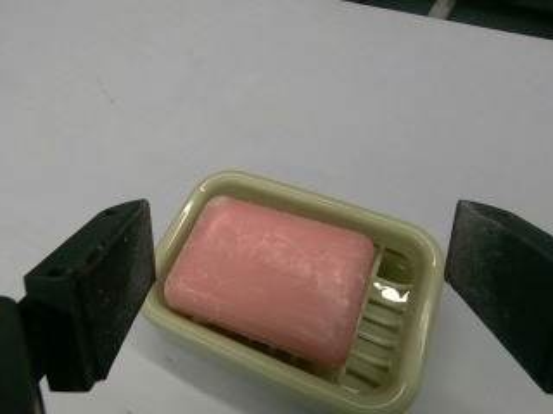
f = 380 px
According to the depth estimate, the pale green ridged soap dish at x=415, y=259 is 16.7 centimeters from the camera.
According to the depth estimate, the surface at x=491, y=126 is 24.0 centimeters from the camera.
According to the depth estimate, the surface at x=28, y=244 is 21.6 centimeters from the camera.
